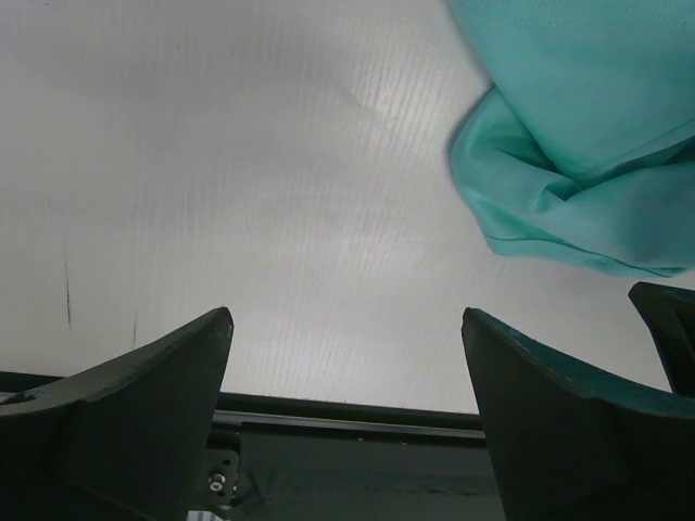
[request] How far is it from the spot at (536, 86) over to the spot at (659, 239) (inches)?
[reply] Close to 5 inches.
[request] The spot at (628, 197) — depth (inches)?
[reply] It's about 9 inches away.
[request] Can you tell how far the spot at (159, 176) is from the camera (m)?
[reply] The spot at (159, 176) sits about 0.24 metres away.
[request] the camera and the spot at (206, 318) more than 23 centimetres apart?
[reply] No.
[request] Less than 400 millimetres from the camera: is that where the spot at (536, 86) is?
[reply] Yes.
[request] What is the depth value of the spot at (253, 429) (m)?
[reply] 0.34 metres, roughly.
